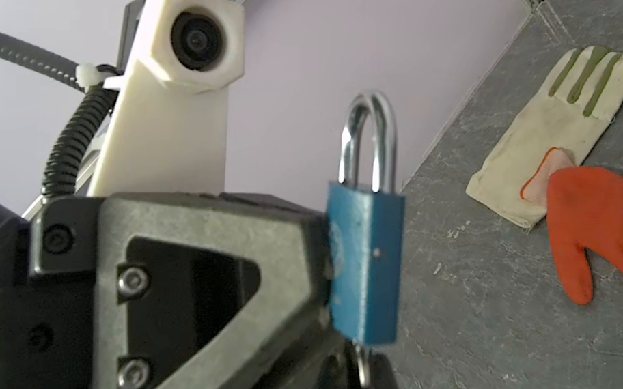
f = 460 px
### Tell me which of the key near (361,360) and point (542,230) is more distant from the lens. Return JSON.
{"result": "point (542,230)"}

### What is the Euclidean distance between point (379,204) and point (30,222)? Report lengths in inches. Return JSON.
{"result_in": 4.2}

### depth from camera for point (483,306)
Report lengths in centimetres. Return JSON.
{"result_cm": 52.1}

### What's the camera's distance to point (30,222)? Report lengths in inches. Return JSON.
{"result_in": 5.6}

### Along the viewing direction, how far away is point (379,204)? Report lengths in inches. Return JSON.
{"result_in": 3.4}

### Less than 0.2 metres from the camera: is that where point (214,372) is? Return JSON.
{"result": true}

